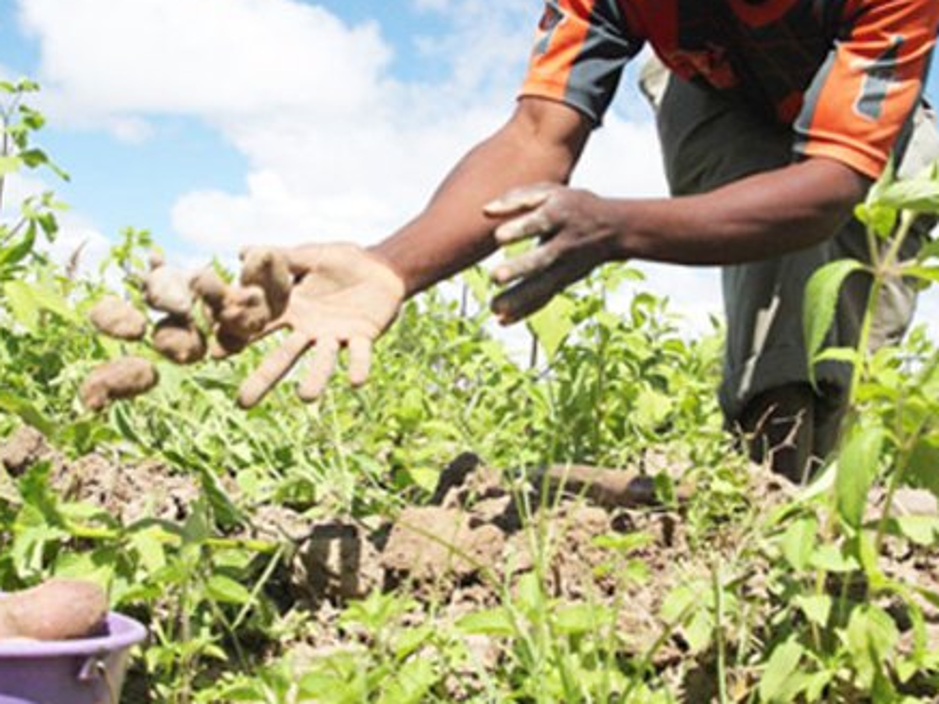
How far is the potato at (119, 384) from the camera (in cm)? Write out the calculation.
Endpoints: (79, 394), (156, 366)
Real span ≈ 12.6 cm
Span in the image = √((156 − 79)² + (394 − 366)²) = 82 px
Focal length ≈ 1510 px
Depth = focal length × real span / span in the image = 1510 × 12.6 / 82 = 232.0 cm
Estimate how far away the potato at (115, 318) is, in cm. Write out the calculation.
Endpoints: (89, 318), (146, 318)
Real span ≈ 8.6 cm
Span in the image = 146 − 89 = 57 px
Depth = focal length × real span / span in the image = 1510 × 8.6 / 57 = 227.8 cm
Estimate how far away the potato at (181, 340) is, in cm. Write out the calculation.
Endpoints: (151, 340), (204, 340)
Real span ≈ 8.1 cm
Span in the image = 204 − 151 = 53 px
Depth = focal length × real span / span in the image = 1510 × 8.1 / 53 = 230.8 cm
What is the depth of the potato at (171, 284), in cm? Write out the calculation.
Endpoints: (161, 259), (161, 312)
Real span ≈ 8.1 cm
Span in the image = 312 − 259 = 53 px
Depth = focal length × real span / span in the image = 1510 × 8.1 / 53 = 230.8 cm
